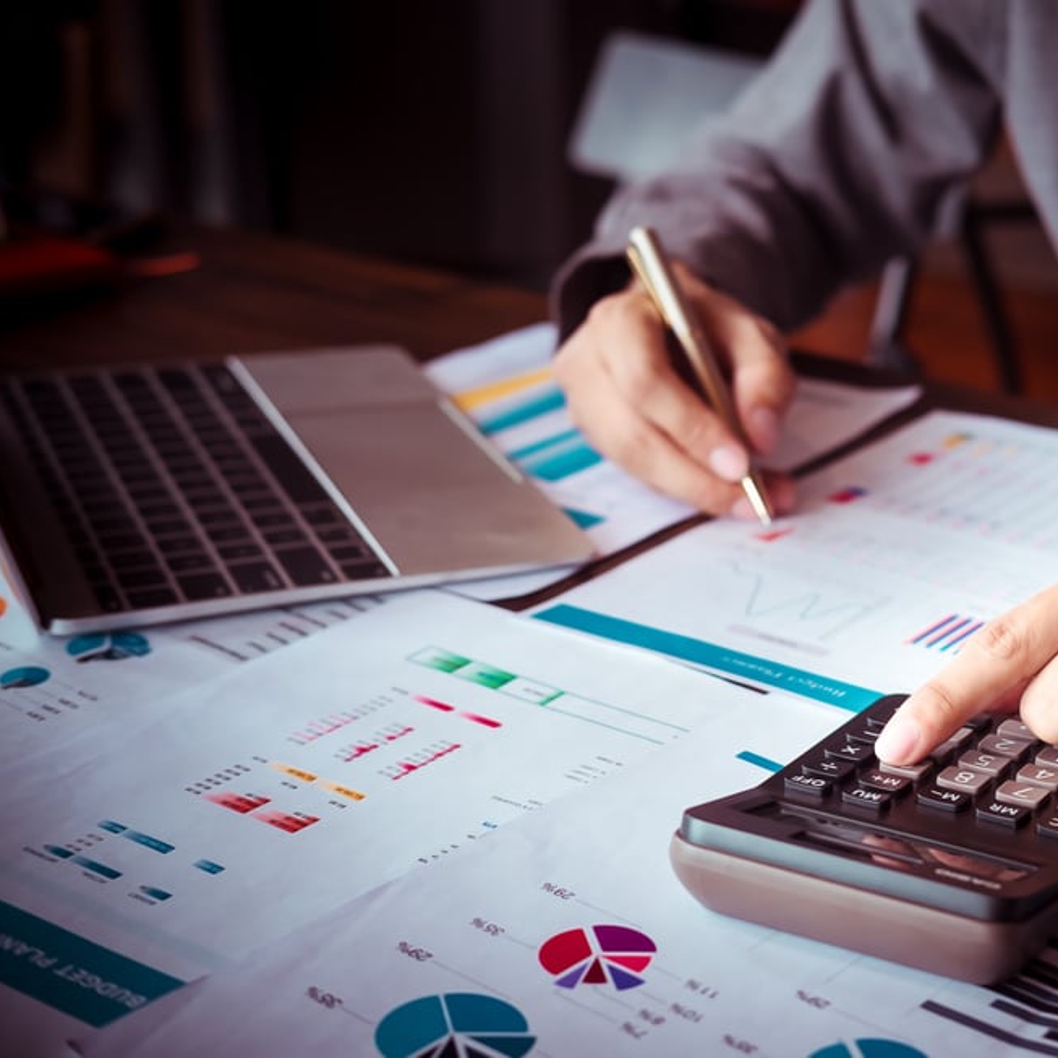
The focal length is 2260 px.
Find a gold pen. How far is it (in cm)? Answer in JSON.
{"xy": [692, 347], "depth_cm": 85.9}
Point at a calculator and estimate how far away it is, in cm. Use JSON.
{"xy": [924, 841], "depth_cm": 59.4}
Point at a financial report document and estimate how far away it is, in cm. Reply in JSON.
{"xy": [720, 977], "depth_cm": 57.5}
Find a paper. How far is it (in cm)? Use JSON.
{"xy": [935, 554], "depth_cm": 79.8}
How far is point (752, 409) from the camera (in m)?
0.852
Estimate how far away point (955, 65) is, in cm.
116.3
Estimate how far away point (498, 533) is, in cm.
78.7
